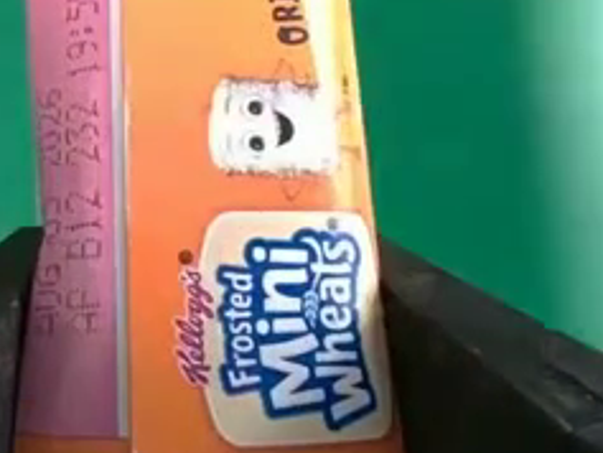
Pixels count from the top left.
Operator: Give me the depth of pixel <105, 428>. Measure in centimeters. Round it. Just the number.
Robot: 8
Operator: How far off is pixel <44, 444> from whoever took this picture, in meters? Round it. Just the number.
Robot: 0.08
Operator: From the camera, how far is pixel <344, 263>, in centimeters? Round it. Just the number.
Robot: 9
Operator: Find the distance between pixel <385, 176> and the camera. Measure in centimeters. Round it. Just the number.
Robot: 38
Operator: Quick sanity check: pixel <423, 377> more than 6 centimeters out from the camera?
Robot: Yes.
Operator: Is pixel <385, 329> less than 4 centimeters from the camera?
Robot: No.
